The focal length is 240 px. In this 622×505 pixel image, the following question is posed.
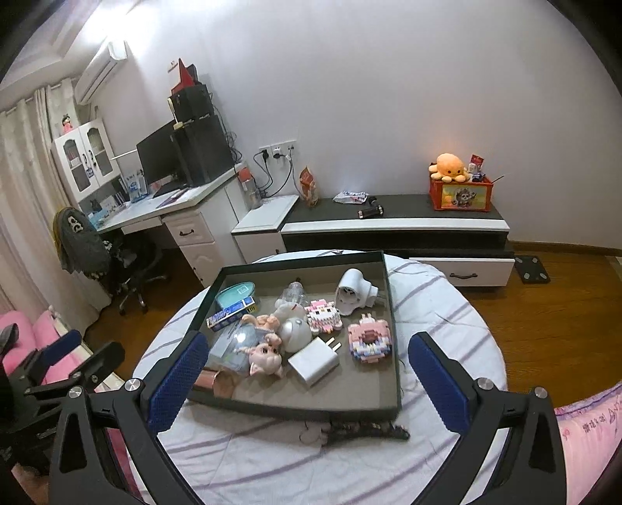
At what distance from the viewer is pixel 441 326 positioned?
280 mm

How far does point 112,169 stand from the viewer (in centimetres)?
165.8

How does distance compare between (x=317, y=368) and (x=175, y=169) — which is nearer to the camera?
(x=317, y=368)

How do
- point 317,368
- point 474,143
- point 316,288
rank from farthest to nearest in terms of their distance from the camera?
point 474,143, point 316,288, point 317,368

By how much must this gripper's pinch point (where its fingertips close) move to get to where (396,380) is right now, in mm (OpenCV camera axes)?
(89, 78, 82)

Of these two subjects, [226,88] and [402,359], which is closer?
[402,359]

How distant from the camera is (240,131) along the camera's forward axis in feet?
4.225

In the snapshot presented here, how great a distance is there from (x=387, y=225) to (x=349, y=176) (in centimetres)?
45.1

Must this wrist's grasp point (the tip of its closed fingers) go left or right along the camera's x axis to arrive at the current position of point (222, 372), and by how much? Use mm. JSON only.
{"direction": "left", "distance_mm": 108}

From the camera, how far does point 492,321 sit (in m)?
0.918

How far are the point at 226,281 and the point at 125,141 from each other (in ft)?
7.193

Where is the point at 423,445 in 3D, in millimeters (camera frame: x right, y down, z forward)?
(121, 185, 174)

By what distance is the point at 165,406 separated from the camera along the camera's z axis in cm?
6.4

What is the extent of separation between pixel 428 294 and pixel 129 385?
360 millimetres

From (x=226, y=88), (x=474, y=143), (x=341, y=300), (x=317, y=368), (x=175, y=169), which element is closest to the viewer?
(x=317, y=368)

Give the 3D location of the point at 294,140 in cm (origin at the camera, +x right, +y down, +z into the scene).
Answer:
(-7.2, -73.4, 126.1)

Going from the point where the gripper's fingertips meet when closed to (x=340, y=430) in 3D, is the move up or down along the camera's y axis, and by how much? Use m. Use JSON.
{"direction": "down", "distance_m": 0.137}

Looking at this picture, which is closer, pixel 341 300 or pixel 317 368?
pixel 317 368

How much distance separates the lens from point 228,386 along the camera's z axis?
0.274m

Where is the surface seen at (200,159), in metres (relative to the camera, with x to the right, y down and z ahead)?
(-0.577, -0.576, 1.115)

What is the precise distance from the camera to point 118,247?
142.6cm

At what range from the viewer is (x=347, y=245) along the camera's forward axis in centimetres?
118.6

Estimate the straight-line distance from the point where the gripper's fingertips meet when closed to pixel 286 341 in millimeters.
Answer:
167

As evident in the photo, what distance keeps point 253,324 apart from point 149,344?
1.546 m

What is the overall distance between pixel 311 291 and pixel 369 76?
117.8 cm

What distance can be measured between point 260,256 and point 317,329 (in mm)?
1123

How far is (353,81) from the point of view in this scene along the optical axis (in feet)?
3.131
